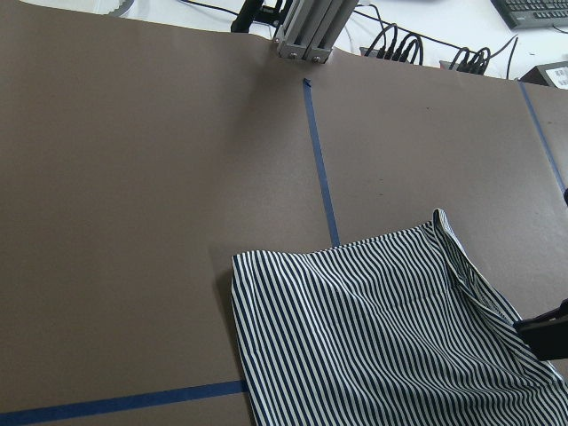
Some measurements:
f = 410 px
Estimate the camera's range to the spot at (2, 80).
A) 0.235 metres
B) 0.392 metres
B)
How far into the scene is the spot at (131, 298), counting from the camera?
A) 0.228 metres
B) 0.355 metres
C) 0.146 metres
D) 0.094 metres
B)
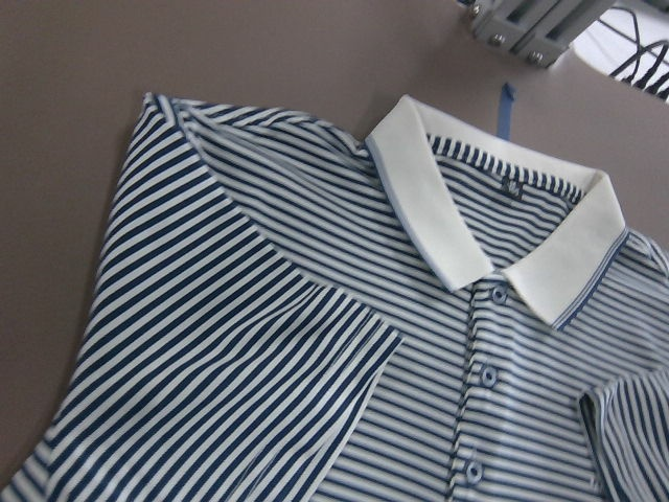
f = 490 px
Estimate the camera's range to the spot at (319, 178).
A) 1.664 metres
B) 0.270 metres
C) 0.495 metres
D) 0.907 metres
B)
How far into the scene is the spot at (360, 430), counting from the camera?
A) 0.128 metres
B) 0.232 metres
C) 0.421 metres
B)
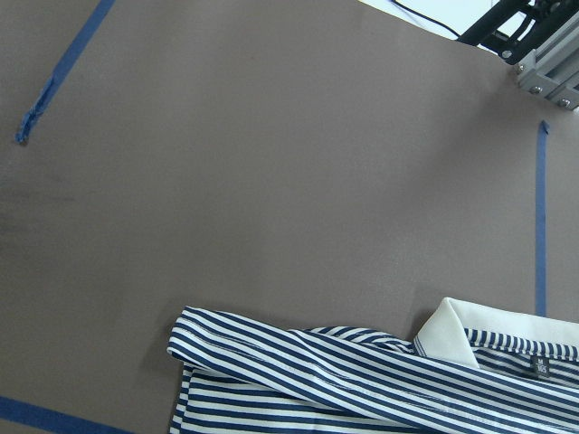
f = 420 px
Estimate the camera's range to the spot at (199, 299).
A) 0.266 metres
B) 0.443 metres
A)
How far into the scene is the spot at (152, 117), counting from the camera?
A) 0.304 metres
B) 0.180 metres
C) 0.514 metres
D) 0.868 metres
A)
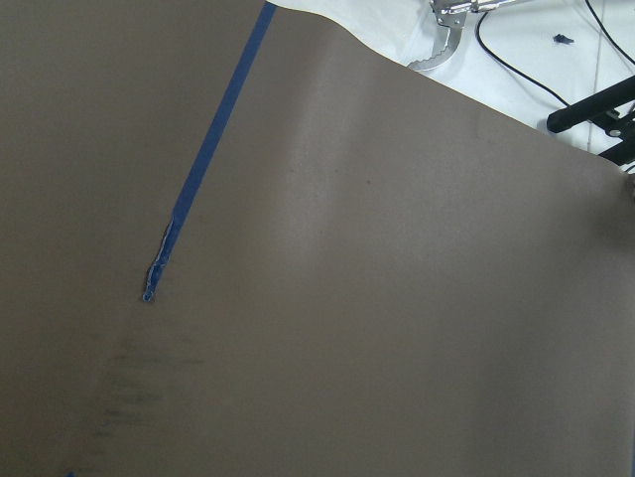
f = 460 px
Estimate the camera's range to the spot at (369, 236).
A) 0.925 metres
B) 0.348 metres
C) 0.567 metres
B)
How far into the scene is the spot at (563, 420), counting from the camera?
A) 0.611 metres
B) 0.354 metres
B)
